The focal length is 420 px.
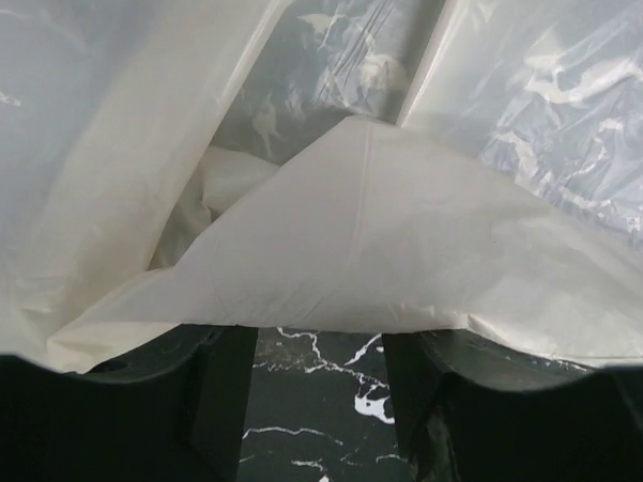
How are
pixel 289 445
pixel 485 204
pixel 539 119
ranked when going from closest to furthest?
pixel 485 204, pixel 539 119, pixel 289 445

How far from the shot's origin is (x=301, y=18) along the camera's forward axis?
148mm

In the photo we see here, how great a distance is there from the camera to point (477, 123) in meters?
0.165

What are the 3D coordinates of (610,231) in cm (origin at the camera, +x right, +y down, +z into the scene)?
(13.1, -0.4, 18.6)

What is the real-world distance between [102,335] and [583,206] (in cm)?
20.1

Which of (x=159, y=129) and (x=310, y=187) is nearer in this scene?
(x=310, y=187)

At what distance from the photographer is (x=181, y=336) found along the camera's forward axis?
9.4 cm

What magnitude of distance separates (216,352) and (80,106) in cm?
11.9

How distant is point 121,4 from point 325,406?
193 millimetres

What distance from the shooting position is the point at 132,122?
0.157m

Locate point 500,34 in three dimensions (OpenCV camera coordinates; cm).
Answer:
(6.7, -7.7, 15.4)

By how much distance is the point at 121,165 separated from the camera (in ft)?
0.532

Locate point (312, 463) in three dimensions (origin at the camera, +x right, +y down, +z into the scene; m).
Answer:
(-0.005, 0.121, 0.225)

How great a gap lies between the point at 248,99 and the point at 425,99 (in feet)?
0.222

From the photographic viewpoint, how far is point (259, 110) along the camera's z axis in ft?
0.520

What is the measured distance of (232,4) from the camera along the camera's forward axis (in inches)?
5.71

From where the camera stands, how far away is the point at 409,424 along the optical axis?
0.308ft

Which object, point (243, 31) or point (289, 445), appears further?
point (289, 445)

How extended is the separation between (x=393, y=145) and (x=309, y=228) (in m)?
0.045

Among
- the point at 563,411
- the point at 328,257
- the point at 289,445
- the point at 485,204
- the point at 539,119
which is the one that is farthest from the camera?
the point at 289,445

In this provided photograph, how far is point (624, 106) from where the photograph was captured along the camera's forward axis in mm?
166

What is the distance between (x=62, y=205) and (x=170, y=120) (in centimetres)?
5.7
